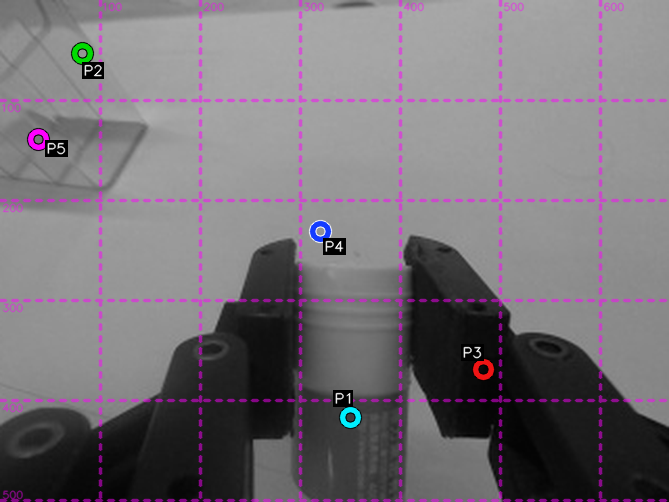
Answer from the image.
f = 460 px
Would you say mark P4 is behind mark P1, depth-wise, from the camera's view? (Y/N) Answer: Y.
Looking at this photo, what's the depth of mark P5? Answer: About 0.237 m.
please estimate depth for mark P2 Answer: About 0.242 m.
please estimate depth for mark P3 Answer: About 0.076 m.
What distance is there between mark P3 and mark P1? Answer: About 0.029 m.
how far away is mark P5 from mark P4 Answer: About 0.162 m.
